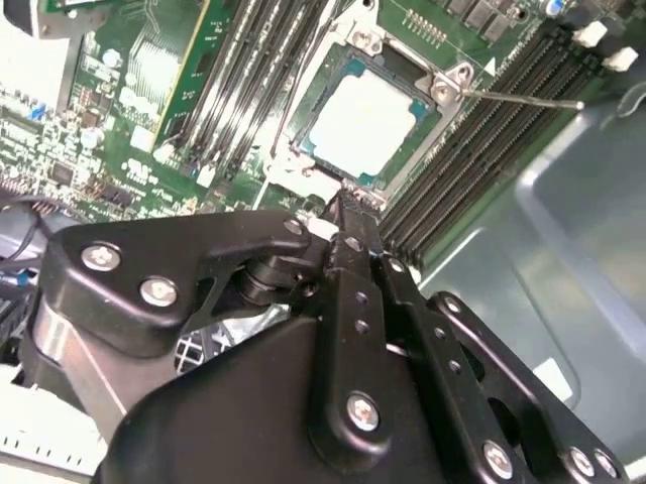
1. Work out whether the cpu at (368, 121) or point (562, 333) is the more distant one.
The cpu at (368, 121).
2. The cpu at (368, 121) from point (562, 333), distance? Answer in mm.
Looks like 127 millimeters.
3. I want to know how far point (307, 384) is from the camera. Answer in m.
About 0.070 meters from the camera.
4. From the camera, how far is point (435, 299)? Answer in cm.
Roughly 11.9 centimeters.
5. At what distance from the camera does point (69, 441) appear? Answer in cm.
Close to 24.3 centimeters.
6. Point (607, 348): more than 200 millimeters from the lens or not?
No.
